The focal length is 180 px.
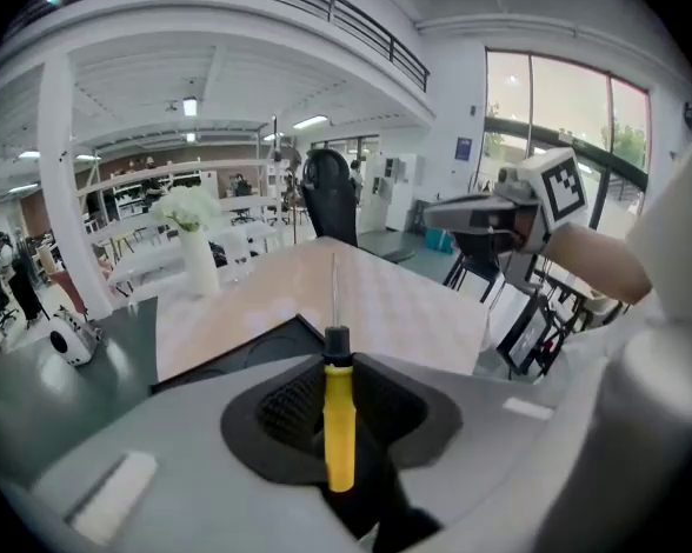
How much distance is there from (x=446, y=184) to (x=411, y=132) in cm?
151.4

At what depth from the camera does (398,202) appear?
157.55 inches

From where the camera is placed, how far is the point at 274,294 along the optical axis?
0.430 m

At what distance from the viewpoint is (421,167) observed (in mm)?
3505

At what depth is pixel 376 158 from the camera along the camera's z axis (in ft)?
12.847

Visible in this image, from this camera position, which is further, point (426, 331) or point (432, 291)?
point (432, 291)

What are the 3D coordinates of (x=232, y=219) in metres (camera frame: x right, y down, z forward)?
(-3.189, -1.590, 4.301)

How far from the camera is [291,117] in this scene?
11.382ft

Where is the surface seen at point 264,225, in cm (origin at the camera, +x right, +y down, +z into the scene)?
(-108.7, -67.9, 216.6)

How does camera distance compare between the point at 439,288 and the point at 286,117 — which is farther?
the point at 286,117

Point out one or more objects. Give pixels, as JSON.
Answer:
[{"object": "screwdriver", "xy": [339, 424]}]

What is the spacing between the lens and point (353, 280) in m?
0.524

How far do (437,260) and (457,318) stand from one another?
2882 millimetres

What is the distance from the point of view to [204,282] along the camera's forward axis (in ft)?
1.221

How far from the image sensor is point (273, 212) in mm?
4616

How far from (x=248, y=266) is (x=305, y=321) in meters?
0.324

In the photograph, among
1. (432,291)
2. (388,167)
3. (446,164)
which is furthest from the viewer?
(388,167)

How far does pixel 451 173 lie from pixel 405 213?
53.48 inches
